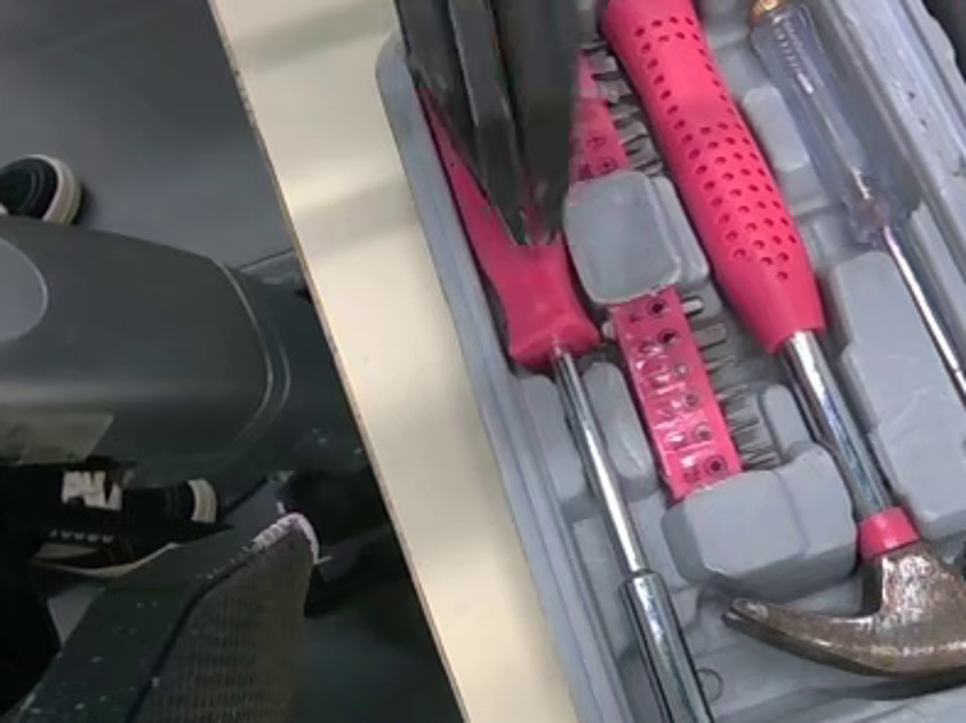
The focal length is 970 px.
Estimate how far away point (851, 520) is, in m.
0.20
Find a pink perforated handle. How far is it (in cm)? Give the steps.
Pixel: (719, 167)
Endpoints: (674, 182), (757, 145)
Apparent span = √((757 - 674)² + (182 - 145)²) = 91 px
True span ≈ 2.1 cm
Depth = focal length × true span / apparent span = 970 × 2.1 / 91 = 22.4 cm
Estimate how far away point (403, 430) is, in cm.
23.1
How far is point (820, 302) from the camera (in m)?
0.22
